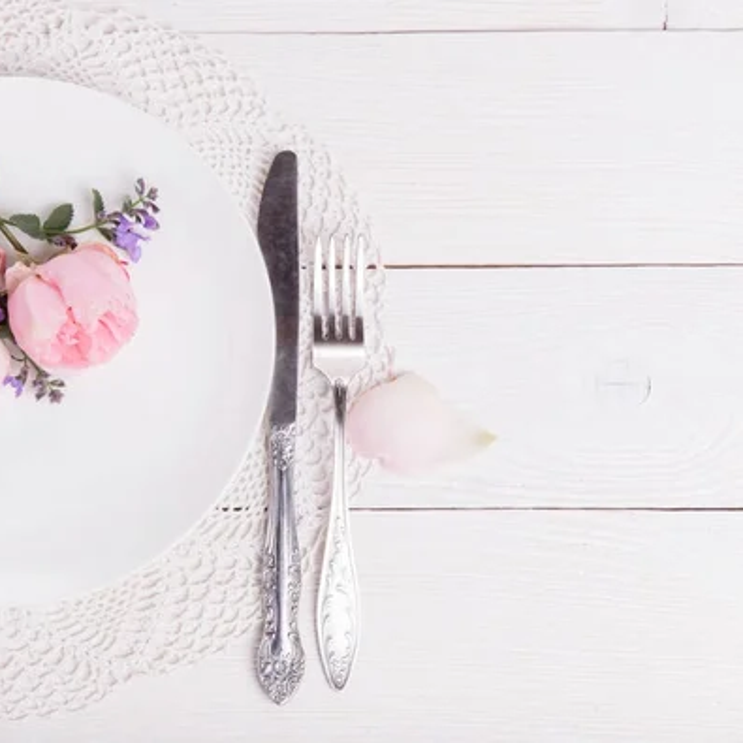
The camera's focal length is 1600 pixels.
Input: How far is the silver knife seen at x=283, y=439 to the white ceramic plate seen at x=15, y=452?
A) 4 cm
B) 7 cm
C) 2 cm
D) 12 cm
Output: D)
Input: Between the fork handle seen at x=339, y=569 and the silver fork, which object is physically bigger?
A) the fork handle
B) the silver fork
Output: B)
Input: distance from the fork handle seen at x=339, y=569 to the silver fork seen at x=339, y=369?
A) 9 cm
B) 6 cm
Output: A)
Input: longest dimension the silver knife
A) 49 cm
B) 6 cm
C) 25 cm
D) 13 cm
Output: C)
